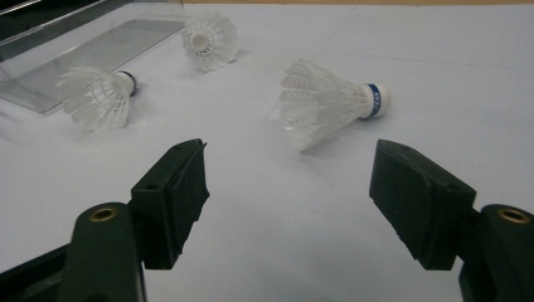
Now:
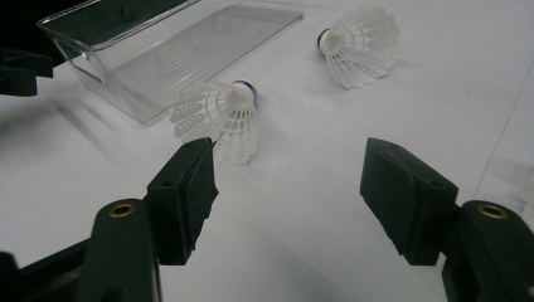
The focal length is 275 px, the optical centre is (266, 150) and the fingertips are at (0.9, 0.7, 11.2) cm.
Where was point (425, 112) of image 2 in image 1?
[252, 80]
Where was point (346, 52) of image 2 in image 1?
[210, 47]
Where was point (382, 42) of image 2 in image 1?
[229, 37]
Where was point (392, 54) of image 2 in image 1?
[236, 45]
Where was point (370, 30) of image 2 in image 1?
[220, 29]
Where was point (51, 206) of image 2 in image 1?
out of view
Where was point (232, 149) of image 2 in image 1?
[115, 119]
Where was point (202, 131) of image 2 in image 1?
[90, 109]
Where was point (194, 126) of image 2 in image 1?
[81, 105]
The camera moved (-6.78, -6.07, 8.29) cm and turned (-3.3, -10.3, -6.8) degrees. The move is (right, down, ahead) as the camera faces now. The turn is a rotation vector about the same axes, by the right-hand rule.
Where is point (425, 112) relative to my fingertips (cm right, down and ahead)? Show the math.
Match in image 1: (252, 80)
Lens distortion: small
With the camera's turn undone = (252, 80) rotated by (3.3, 10.3, 6.8) degrees = (311, 64)
Parallax in x = 311 − 425 = -114 px
Pixels from centre = 311 − 266 = 45 px
Depth = (focal length × move right − pixels from centre × move ahead) / parallax = (275 × (-6.78) − 45 × 8.29) / (-114) = (-1864.5 − 373.05) / (-114) = -2237.55 / (-114) = 19.6 cm
Right of the camera = (x − centre x) × depth / focal length = (425 − 266) × 19.6 / 275 = 11.3 cm
Down from the camera = (y − centre y) × depth / focal length = (112 − 150) × 19.6 / 275 = -2.7 cm
Offset = (right, down, depth) − fingertips = (11.3, -2.7, 19.6) − (0.9, 0.7, 11.2) = (10.4, -3.4, 8.4) cm
Is that point where the fingertips would close? no
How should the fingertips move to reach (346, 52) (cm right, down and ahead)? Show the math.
Match in image 1: (210, 47)
Lens distortion: small
With the camera's turn undone = (210, 47) rotated by (3.3, 10.3, 6.8) degrees = (273, 27)
Parallax in x = 273 − 346 = -73 px
Pixels from centre = 273 − 266 = 7 px
Depth = (focal length × move right − pixels from centre × move ahead) / parallax = (275 × (-6.78) − 7 × 8.29) / (-73) = (-1864.5 − 58.03) / (-73) = -1922.53 / (-73) = 26.3 cm
Right of the camera ≈ 7.8 cm
Down from the camera ≈ -9.5 cm
Offset = (right, down, depth) − fingertips = (7.8, -9.5, 26.3) − (0.9, 0.7, 11.2) = (6.9, -10.2, 15.1) cm
Is that point where the fingertips would close? no
